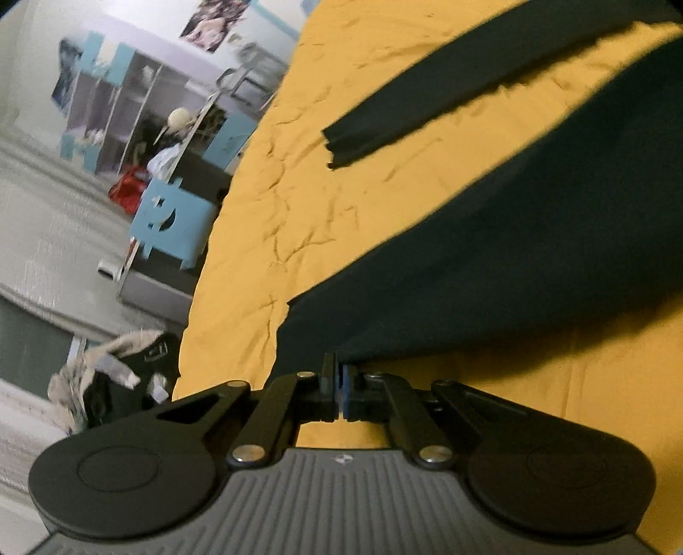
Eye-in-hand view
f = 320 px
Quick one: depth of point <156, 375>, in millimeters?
1329 millimeters

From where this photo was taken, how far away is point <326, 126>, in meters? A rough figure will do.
0.44 meters

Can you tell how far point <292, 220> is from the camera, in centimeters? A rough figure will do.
38 centimeters

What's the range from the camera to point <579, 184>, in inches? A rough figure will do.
5 inches

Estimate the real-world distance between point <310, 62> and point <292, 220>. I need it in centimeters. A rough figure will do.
56 centimeters

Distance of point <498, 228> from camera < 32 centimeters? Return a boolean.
True

